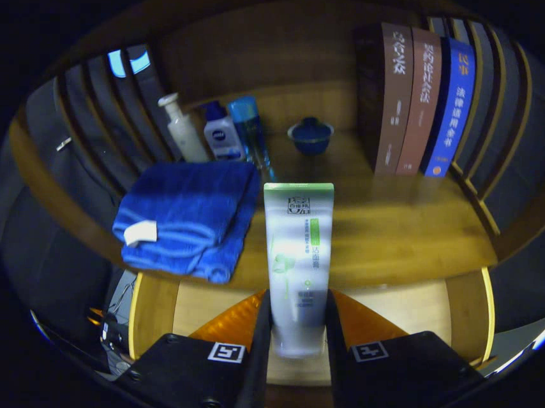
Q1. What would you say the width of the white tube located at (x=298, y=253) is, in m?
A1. 0.033 m

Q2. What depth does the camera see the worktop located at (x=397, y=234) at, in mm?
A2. 209 mm

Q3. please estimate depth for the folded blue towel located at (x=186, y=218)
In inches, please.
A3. 7.2 in

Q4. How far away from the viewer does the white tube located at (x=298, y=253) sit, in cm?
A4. 10.9 cm

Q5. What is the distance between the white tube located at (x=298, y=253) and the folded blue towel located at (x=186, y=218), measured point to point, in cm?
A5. 13.2 cm

